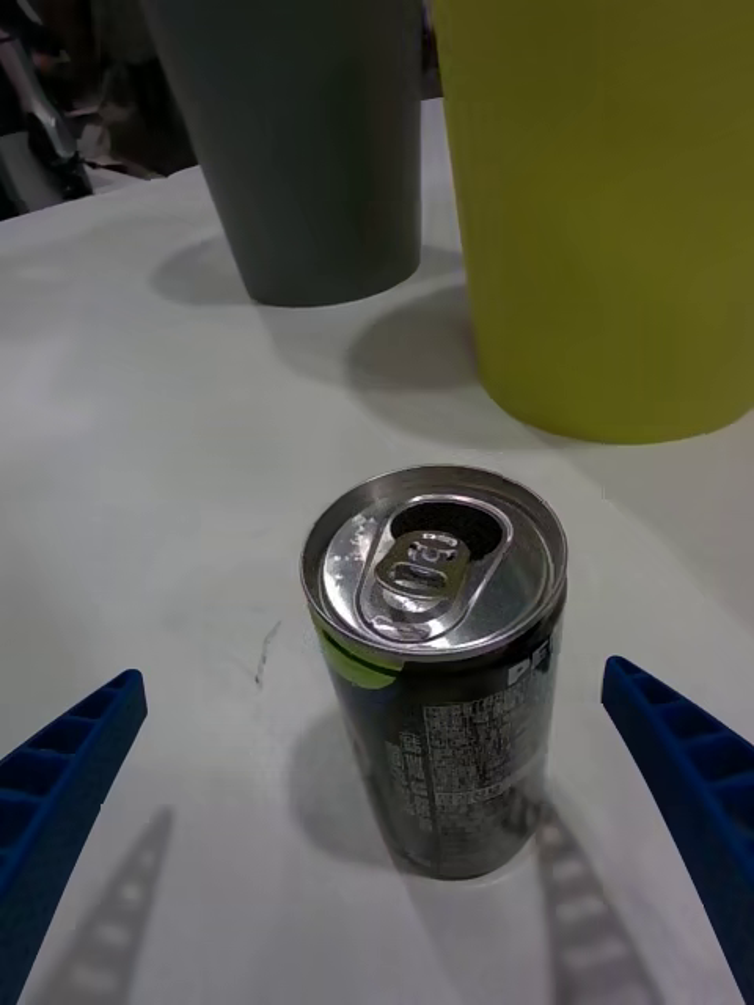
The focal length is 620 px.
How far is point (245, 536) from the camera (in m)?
0.29
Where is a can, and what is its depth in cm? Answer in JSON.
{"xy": [437, 674], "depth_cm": 10.7}
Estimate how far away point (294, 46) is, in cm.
36.7
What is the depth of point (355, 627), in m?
0.11
